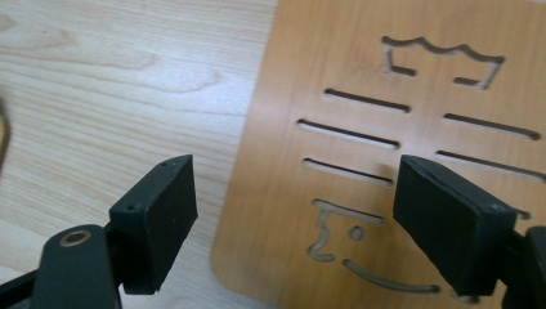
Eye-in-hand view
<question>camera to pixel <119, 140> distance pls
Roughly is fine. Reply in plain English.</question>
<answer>Looking through the camera, pixel <119, 140> is about 130 millimeters away.</answer>
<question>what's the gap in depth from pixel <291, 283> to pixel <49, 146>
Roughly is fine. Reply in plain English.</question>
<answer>In this image, pixel <49, 146> is behind pixel <291, 283> by roughly 22 millimeters.</answer>
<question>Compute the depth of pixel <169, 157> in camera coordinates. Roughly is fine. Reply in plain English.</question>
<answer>Pixel <169, 157> appears at a camera distance of 126 millimeters.</answer>
